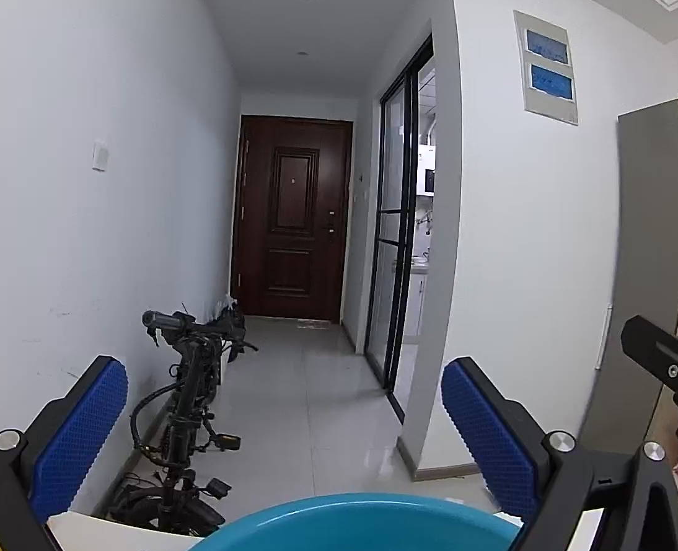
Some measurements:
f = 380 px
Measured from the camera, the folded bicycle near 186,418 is 0.872 metres away.
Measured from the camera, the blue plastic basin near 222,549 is 0.247 metres away.
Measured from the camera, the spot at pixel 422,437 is 1.553 metres away.
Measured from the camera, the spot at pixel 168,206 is 1.717 metres away.
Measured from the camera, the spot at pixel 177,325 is 0.767 metres away.
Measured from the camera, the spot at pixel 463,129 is 1.349 metres away.
